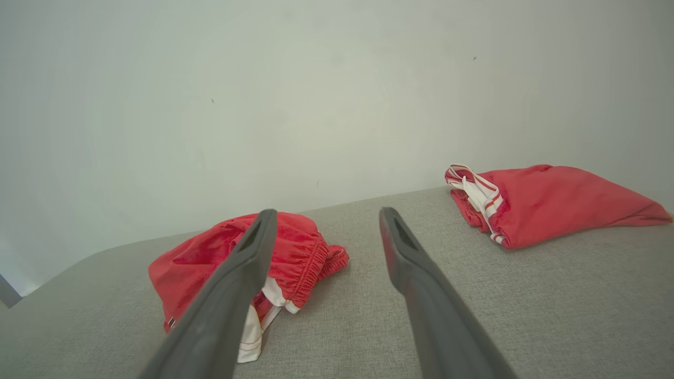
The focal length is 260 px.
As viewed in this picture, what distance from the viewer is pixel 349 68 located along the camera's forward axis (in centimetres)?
53.8

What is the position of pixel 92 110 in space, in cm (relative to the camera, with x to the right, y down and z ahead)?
(-60.7, -24.1, 61.4)

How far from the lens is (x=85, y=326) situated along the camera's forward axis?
0.31 m

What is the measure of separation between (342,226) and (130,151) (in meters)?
0.62

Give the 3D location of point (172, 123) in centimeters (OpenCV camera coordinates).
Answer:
(-39.7, -20.3, 61.3)

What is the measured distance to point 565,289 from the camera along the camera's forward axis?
21.7cm

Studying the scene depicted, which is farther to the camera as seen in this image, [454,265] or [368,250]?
[368,250]

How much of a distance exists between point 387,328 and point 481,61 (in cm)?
55.6

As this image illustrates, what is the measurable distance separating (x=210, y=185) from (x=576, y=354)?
72.1 centimetres

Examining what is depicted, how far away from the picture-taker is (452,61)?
1.704ft

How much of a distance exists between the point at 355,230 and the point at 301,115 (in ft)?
1.11

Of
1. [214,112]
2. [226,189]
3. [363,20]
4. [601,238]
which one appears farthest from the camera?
[226,189]

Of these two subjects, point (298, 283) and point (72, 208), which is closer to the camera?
point (298, 283)

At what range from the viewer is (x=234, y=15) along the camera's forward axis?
51.6 cm

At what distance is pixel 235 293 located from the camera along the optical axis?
72 mm

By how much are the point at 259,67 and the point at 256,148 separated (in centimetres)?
17.7

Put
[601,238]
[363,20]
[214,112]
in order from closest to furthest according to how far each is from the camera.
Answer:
[601,238] < [363,20] < [214,112]

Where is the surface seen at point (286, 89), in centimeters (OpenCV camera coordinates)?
(-11.3, -26.0, 56.4)

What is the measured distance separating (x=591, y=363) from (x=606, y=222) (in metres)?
0.18

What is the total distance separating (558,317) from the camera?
7.82 inches

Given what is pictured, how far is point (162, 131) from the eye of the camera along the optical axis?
2.041 ft

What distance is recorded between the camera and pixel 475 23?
0.49 meters

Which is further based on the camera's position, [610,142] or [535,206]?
[610,142]
